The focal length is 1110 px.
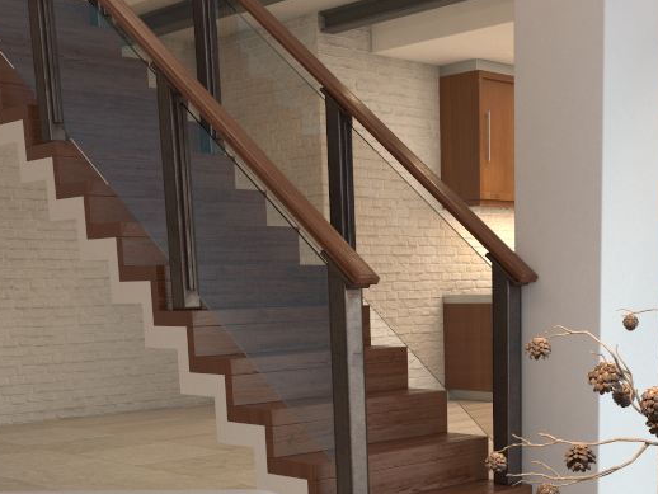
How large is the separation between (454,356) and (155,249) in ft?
4.69

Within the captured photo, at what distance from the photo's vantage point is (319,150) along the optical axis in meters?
5.60

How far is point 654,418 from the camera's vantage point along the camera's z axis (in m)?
1.33

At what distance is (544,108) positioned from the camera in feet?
15.2

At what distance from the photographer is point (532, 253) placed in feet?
15.3

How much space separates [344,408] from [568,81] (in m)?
1.57

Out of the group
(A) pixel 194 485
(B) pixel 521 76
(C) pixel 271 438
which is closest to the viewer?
(C) pixel 271 438

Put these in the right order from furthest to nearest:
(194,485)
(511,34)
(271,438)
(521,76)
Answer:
1. (511,34)
2. (194,485)
3. (521,76)
4. (271,438)

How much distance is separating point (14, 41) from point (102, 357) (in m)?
4.10

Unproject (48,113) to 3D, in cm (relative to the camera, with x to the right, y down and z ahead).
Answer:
(-128, -57, 562)

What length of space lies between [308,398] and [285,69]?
6.71 feet

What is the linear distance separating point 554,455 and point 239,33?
275cm

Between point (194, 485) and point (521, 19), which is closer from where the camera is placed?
point (521, 19)

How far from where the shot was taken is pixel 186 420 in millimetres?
8865

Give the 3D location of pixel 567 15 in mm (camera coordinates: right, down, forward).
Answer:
(923, -866, 4570)

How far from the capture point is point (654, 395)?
1.33 metres

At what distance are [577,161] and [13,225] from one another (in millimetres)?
5743

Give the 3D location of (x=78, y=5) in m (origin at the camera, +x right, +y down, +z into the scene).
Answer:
(-1.07, -1.00, 5.44)

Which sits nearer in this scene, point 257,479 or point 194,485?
point 257,479

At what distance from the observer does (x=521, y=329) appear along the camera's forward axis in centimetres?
469

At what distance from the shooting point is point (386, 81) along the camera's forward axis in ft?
31.7

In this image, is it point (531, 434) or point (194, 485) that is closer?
point (531, 434)

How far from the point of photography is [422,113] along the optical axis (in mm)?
9901
